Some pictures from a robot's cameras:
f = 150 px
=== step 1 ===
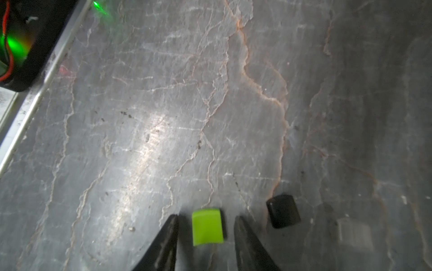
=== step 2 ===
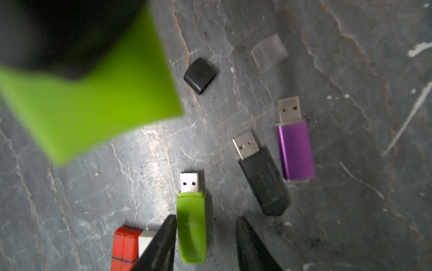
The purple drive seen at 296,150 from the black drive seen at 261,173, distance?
0.024 m.
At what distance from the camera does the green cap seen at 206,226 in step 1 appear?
0.091 m.
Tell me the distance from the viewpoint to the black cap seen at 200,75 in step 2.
0.093 m.
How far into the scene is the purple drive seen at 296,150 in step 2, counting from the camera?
0.089 m.
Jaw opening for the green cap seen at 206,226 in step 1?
0.018 m.
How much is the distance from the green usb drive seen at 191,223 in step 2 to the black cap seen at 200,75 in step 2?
0.085 m.
